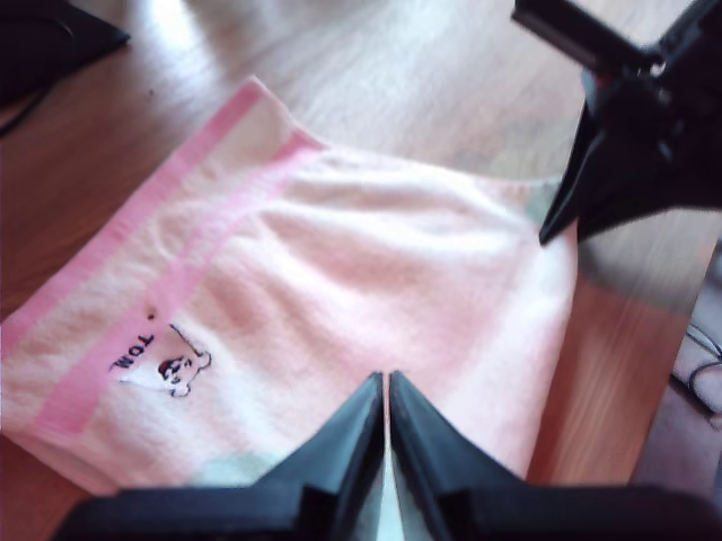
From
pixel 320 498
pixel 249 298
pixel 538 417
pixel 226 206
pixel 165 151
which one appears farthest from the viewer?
pixel 165 151

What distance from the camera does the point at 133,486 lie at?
201mm

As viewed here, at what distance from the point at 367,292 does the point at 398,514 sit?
0.10 m

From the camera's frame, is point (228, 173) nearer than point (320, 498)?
No

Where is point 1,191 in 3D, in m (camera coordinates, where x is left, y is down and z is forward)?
(0.222, -0.052, 0.309)

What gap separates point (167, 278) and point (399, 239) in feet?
0.40

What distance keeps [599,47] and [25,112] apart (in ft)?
1.19

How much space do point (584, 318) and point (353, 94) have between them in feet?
0.73

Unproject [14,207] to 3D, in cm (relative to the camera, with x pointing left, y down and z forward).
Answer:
(20.8, -4.0, 30.0)

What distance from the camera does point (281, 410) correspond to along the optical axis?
0.21 m

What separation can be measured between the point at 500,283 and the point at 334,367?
0.320ft

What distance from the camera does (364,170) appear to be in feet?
1.03

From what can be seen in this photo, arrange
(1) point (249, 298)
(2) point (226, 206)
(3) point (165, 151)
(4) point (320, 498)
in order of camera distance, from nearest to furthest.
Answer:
(4) point (320, 498), (1) point (249, 298), (2) point (226, 206), (3) point (165, 151)

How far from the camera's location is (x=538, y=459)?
20.7 centimetres

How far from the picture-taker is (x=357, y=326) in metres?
0.24

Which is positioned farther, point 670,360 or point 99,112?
point 99,112

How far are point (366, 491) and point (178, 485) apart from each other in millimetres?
137

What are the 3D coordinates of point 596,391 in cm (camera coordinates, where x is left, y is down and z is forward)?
(-9.9, 5.0, 22.4)

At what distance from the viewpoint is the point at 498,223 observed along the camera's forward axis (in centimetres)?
28.7

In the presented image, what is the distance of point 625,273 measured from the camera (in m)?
0.26

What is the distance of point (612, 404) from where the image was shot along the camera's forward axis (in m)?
0.22

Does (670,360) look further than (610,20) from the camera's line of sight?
No

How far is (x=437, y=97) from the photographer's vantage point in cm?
36.2
